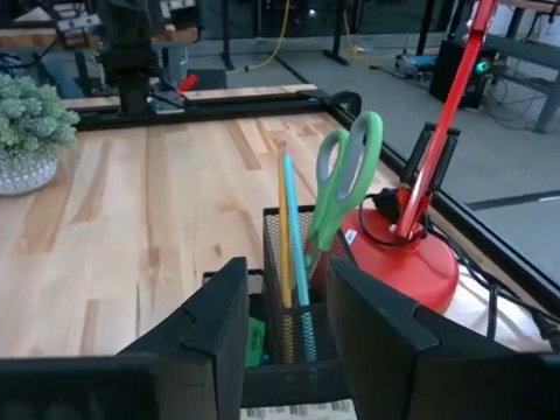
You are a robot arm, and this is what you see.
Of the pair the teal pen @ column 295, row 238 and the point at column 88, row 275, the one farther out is the point at column 88, row 275.
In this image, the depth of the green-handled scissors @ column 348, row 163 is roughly 27.4 cm.
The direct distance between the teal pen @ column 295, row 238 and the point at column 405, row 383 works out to 21.4 cm.
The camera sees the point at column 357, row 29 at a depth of 475.0 cm.
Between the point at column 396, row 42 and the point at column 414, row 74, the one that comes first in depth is the point at column 414, row 74.
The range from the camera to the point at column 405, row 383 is 6.5 cm.
